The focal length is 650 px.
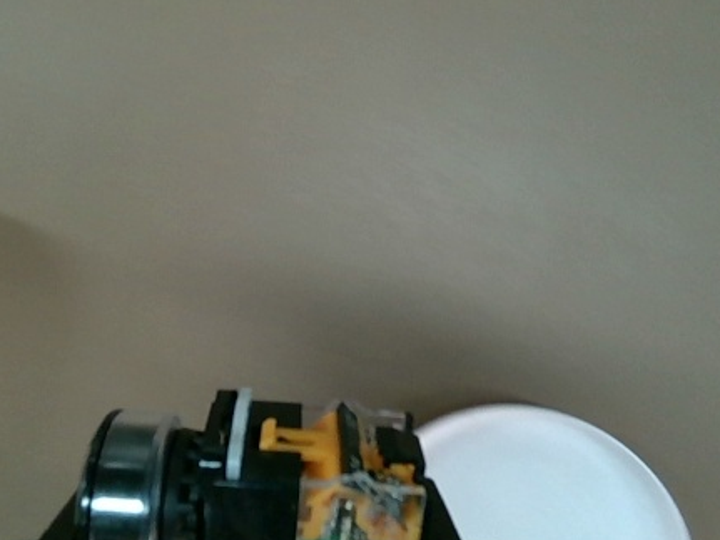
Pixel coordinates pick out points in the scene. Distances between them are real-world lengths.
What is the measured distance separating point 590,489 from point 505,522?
0.05 m

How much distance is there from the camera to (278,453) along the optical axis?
12.7cm

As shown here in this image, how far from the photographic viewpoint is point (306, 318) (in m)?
0.41

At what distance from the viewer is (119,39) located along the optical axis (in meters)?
0.41

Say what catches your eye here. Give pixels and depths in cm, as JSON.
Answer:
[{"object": "orange switch", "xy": [313, 520], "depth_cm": 12.3}]

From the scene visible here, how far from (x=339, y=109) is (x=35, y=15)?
223 mm

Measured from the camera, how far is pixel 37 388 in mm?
433

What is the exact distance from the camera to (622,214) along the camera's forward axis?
0.38 metres

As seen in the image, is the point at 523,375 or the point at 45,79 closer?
the point at 523,375

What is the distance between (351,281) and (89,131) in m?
0.20

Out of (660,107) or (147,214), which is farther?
(147,214)

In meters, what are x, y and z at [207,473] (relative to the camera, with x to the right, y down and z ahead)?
(-0.030, 0.040, 0.124)

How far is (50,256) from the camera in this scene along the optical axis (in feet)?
1.40

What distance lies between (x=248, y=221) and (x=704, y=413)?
0.29 m

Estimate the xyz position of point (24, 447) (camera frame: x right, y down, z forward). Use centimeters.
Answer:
(-23.7, 12.5, 43.6)

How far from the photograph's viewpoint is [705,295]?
1.229ft

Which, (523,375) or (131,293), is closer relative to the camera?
(523,375)

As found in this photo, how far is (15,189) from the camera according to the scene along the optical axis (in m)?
0.43
